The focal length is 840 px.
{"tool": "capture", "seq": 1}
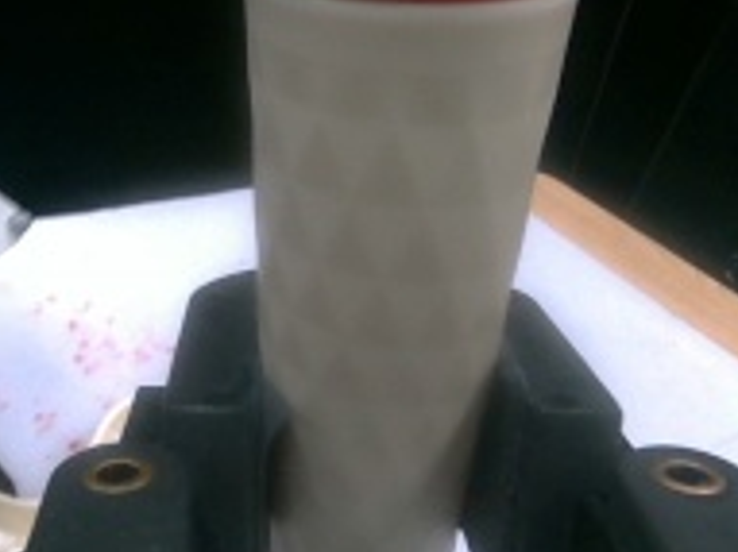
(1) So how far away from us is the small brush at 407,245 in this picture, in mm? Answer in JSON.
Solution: {"estimate_mm": 70}
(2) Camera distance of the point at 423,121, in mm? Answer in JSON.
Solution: {"estimate_mm": 65}
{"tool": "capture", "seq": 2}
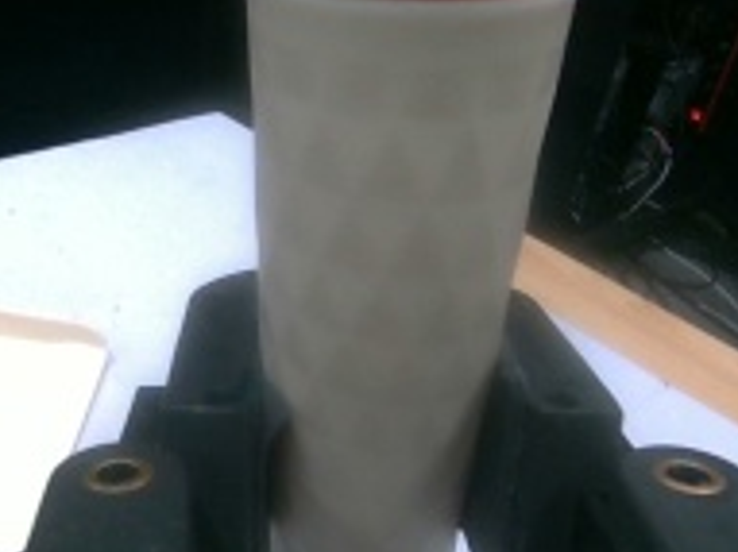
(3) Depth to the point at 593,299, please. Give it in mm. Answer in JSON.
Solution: {"estimate_mm": 544}
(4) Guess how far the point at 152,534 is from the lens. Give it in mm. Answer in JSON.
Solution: {"estimate_mm": 62}
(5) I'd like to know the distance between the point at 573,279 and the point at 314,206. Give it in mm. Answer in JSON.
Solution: {"estimate_mm": 511}
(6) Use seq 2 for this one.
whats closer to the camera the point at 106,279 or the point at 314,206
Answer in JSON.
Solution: {"estimate": "point at 314,206"}
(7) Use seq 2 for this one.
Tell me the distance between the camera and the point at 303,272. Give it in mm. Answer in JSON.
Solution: {"estimate_mm": 74}
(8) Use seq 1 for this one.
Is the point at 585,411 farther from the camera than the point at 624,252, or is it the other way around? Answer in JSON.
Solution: {"estimate": "point at 624,252"}
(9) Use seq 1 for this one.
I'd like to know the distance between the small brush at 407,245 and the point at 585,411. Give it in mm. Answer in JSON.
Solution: {"estimate_mm": 23}
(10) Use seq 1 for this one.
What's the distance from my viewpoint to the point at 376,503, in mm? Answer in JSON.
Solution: {"estimate_mm": 85}
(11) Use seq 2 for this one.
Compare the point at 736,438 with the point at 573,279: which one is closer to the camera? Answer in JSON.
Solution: {"estimate": "point at 736,438"}
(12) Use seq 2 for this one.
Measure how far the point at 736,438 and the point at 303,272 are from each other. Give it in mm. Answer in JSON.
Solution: {"estimate_mm": 396}
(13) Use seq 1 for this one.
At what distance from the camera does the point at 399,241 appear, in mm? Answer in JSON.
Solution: {"estimate_mm": 70}
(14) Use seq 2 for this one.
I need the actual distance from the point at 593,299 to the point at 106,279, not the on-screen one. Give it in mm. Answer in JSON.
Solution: {"estimate_mm": 299}
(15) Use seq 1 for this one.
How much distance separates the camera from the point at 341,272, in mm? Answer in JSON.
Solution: {"estimate_mm": 72}
